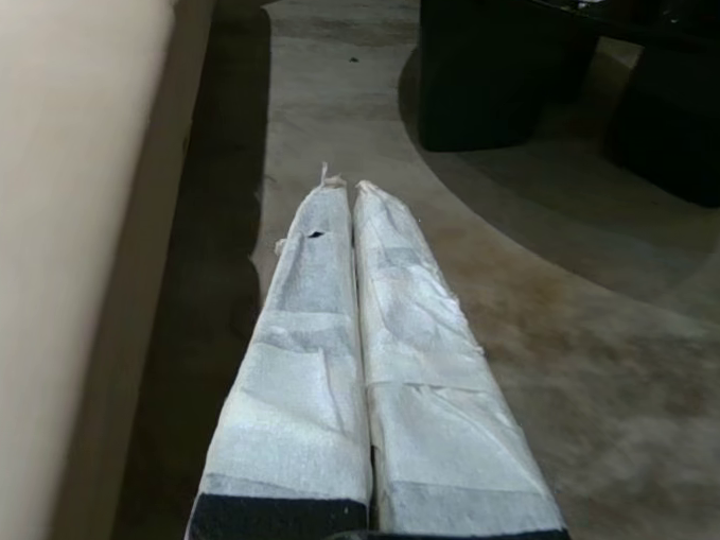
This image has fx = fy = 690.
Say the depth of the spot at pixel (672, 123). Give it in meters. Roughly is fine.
1.25 m
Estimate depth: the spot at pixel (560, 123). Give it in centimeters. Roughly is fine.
144 cm
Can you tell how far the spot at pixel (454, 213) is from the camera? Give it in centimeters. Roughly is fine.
120 cm
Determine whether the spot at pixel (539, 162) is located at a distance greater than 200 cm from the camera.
No
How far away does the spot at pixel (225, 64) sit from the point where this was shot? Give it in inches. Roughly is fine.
58 in
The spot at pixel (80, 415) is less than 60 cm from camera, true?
Yes
